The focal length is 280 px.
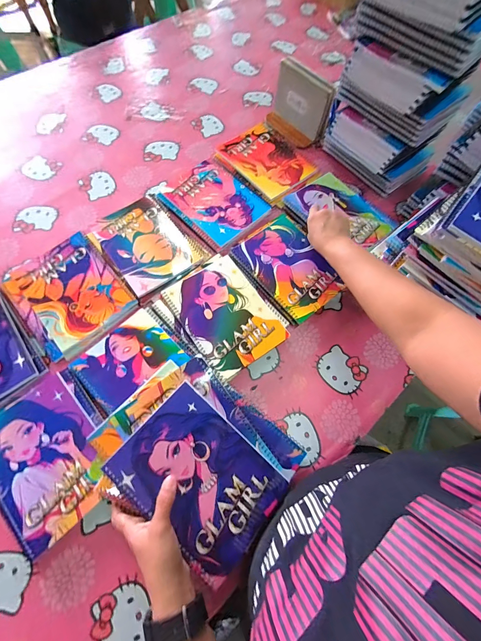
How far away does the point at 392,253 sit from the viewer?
0.471 m

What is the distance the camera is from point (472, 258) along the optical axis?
1.137ft

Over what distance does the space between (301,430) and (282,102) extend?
0.770 metres

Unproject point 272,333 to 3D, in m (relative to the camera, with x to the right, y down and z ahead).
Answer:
(0.056, 0.023, 0.499)

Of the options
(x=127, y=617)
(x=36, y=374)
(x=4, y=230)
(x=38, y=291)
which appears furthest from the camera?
(x=4, y=230)

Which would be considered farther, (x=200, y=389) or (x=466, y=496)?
(x=200, y=389)

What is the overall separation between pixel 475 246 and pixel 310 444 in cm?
35.0

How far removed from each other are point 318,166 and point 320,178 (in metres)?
0.048

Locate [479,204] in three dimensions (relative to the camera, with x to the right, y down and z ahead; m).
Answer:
(0.295, -0.143, 0.351)

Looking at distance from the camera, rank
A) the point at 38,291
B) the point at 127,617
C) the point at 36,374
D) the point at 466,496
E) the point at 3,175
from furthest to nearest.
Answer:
the point at 3,175 → the point at 38,291 → the point at 36,374 → the point at 127,617 → the point at 466,496

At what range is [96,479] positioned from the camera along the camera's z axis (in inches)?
15.18

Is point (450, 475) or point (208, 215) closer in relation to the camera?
point (450, 475)

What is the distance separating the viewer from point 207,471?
37.2 centimetres

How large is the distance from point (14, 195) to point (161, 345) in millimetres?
488

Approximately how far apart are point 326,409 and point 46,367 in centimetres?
46.6

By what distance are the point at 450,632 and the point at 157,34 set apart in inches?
52.23

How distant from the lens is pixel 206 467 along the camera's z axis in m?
0.373

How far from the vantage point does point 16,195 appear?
0.614m

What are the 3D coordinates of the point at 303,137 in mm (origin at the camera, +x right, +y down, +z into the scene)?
(156, -455, 708)

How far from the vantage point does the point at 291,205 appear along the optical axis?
0.612 meters

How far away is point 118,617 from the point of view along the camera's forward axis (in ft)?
1.191

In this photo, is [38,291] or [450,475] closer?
[450,475]

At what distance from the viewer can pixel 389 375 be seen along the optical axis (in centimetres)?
50.2
